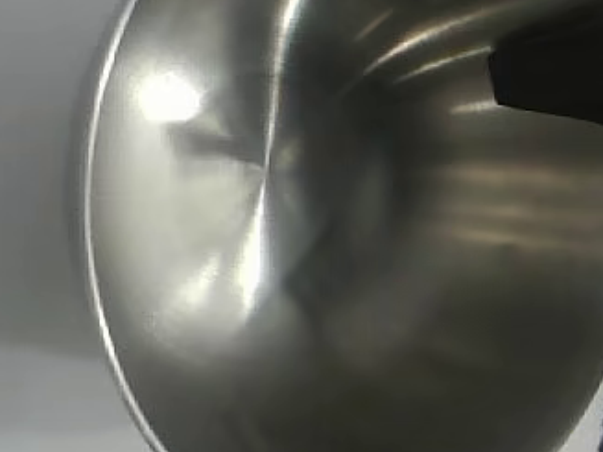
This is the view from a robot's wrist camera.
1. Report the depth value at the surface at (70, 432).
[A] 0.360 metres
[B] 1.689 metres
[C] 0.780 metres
[A]
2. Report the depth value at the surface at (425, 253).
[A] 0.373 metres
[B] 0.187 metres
[A]
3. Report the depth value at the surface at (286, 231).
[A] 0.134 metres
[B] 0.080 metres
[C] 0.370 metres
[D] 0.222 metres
[C]
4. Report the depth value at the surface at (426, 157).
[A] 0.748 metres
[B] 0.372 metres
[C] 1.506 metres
[B]
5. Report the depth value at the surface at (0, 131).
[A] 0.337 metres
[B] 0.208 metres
[A]
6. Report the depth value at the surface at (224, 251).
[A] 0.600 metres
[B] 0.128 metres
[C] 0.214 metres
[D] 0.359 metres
[D]
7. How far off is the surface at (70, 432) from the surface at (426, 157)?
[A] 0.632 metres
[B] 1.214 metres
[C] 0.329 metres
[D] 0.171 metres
[D]
